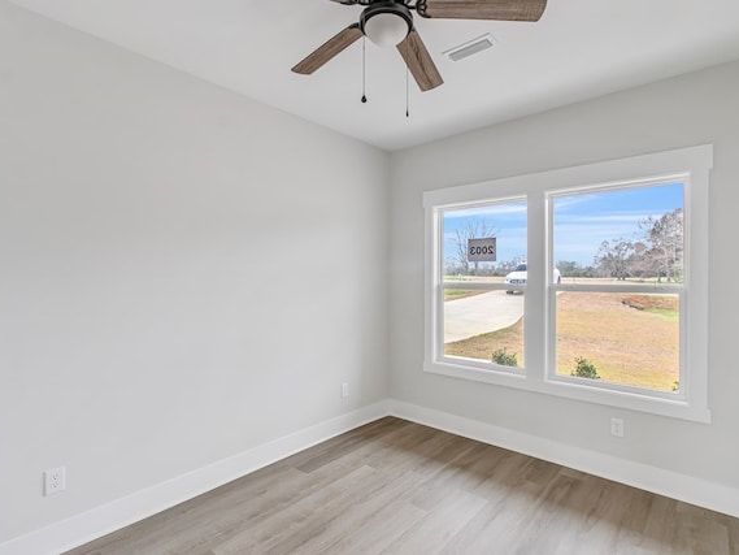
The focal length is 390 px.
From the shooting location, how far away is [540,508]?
240cm

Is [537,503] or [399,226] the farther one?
[399,226]

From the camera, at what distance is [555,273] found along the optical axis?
3090mm

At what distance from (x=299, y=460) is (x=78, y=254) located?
2.08 metres

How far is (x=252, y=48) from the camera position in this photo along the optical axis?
7.53ft

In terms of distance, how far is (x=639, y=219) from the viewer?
8.94 ft

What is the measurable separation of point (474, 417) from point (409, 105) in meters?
2.72

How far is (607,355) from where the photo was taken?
2.85 meters

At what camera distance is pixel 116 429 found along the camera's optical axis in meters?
2.28

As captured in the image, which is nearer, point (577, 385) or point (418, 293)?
point (577, 385)

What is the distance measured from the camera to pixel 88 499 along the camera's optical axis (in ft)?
7.13

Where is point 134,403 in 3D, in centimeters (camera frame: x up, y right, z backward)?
(-75, -139, -235)

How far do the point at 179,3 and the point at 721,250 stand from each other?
3.35 meters

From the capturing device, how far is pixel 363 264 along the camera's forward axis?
3891mm

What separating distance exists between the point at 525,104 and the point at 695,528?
2953 millimetres

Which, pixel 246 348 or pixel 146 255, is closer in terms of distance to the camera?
pixel 146 255

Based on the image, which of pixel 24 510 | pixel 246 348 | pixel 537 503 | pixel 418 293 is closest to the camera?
pixel 24 510

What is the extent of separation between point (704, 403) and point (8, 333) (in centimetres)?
394

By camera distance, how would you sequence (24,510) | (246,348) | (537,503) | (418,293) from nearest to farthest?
(24,510) < (537,503) < (246,348) < (418,293)

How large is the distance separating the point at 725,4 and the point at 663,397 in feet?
7.48

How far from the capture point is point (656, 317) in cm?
265

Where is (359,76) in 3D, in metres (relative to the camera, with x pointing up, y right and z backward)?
(1.33, -0.06, -2.57)

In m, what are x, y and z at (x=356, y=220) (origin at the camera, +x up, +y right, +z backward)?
(0.56, -0.12, -3.82)
